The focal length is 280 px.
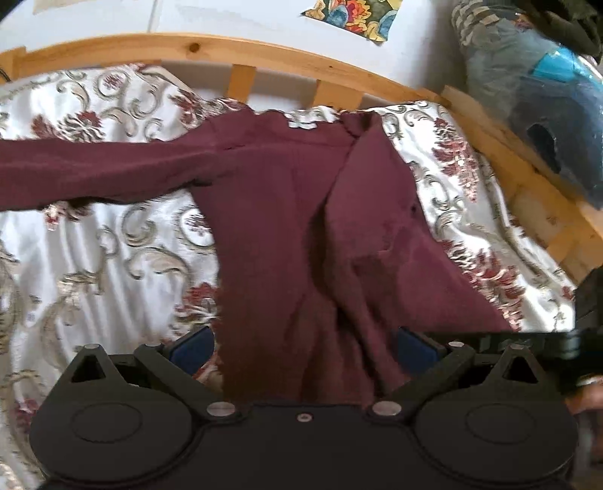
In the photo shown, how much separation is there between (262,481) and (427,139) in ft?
1.966

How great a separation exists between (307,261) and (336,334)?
92mm

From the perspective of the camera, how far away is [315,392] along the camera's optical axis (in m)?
0.204

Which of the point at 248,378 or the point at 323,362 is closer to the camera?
the point at 248,378

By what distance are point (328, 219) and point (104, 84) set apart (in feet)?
1.341

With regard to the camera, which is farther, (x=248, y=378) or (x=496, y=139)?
(x=496, y=139)

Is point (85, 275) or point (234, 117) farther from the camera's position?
point (234, 117)

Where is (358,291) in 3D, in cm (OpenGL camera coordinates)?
(5.6, -3.3, -29.6)

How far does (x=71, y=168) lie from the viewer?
207 mm

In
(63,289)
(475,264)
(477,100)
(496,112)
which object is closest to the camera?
(63,289)

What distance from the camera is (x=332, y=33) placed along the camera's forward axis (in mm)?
488

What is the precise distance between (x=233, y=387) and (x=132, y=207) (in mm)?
233

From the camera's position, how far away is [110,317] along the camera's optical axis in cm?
19.4

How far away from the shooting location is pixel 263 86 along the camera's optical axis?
19.77 inches

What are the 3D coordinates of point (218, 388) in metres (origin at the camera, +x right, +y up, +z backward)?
(-0.066, -0.097, -0.192)

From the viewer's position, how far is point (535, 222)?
1.550 ft

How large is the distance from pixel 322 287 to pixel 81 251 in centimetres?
25.1

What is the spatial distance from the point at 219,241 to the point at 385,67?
0.643m

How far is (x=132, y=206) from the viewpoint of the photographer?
0.283 m

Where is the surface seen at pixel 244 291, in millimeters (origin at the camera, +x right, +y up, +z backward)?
(-58, -29, -264)

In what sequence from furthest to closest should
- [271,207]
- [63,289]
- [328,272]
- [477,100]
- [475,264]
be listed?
[477,100], [475,264], [271,207], [328,272], [63,289]

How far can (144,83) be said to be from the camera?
1.133ft

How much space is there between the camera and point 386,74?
60.5 centimetres
